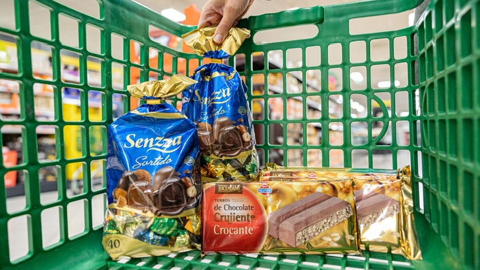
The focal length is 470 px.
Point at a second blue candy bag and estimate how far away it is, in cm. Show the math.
Location: (220, 109)
Opposite edges: (209, 26), (231, 180)
Size in pixels = sqrt((231 - 209)^2 + (180 - 26)^2) = 156 px
True size ≈ 23.0 cm
Depth = focal length * true size / size in pixels = 470 * 23.0 / 156 = 69.3 cm
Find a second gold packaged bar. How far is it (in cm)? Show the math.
Location: (370, 204)
Opposite edges: (268, 163), (415, 231)
Size in pixels = sqrt((415 - 268)^2 + (231 - 163)^2) = 162 px
True size ≈ 20.5 cm
Depth = focal length * true size / size in pixels = 470 * 20.5 / 162 = 59.5 cm
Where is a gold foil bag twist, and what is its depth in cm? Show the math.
Location: (160, 88)
Opposite edges: (129, 92), (196, 81)
Size in pixels = sqrt((196 - 129)^2 + (92 - 81)^2) = 68 px
True size ≈ 8.9 cm
Depth = focal length * true size / size in pixels = 470 * 8.9 / 68 = 61.5 cm
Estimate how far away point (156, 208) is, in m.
0.573
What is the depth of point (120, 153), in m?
0.594
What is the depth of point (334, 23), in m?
0.706
